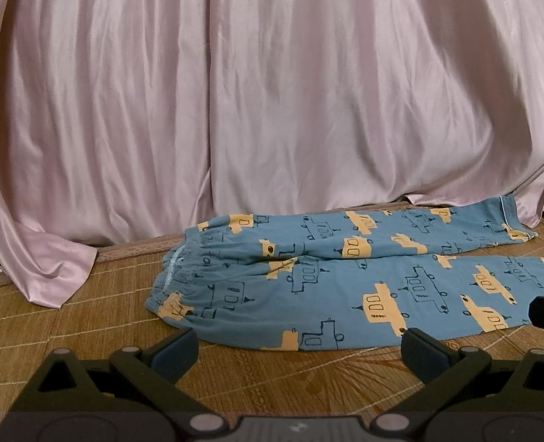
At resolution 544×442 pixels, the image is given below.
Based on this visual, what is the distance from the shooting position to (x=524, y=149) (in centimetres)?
47.1

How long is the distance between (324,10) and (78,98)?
1.366 feet

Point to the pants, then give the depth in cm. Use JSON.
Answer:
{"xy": [352, 295], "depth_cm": 35.0}

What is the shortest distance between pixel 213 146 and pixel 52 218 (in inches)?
11.85

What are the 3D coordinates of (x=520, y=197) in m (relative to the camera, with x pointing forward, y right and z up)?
(0.559, 0.573, 0.071)

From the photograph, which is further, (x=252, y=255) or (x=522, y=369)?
(x=252, y=255)

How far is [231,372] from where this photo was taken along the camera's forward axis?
0.832 ft

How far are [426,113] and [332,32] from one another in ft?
0.813

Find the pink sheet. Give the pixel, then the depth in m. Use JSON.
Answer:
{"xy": [297, 85], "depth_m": 0.490}

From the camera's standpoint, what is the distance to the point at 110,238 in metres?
0.489

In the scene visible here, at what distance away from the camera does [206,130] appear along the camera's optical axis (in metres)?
0.497

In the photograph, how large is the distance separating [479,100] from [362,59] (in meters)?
0.262

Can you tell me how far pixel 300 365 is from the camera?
258 mm

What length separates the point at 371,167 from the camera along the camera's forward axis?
23.74 inches

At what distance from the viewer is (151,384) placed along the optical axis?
0.069 meters

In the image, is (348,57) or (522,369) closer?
(522,369)

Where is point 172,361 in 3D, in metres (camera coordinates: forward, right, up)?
(0.103, -0.038, -0.051)

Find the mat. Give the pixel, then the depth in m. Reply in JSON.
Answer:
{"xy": [61, 324], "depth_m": 0.304}

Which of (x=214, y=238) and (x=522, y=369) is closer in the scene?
(x=522, y=369)

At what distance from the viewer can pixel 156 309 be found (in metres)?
0.326
